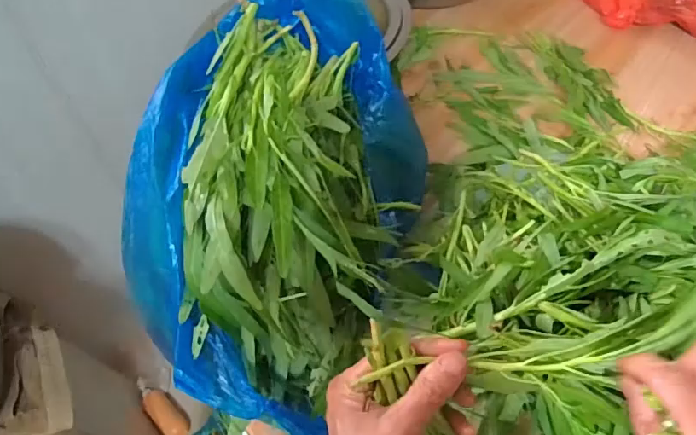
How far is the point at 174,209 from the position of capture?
0.430 m

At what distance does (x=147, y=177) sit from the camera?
43.9cm

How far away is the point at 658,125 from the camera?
576mm

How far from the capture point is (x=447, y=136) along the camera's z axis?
626mm

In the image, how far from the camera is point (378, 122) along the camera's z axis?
47.6 cm
